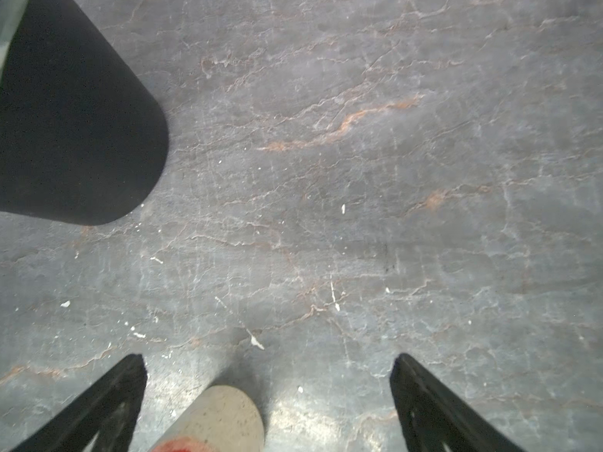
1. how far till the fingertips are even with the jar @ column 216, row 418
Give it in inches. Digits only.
1.8
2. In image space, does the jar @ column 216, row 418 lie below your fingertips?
yes
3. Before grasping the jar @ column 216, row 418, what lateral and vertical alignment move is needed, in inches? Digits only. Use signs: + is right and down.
[-1.6, 4.6]
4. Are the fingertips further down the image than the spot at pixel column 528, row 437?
no
